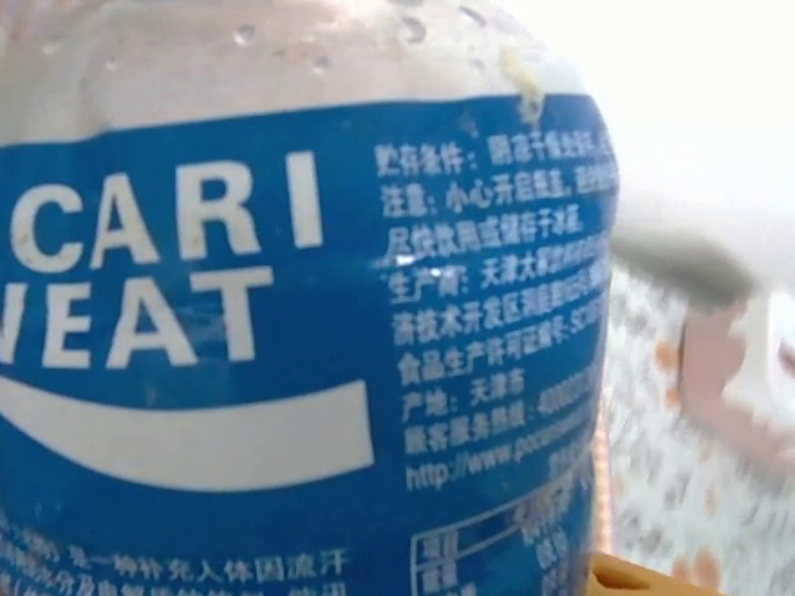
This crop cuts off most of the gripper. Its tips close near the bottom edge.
- hand-frame displacement to the blue label at x=284, y=396: 0.1 in left, 1.7 in up and 0.9 in back
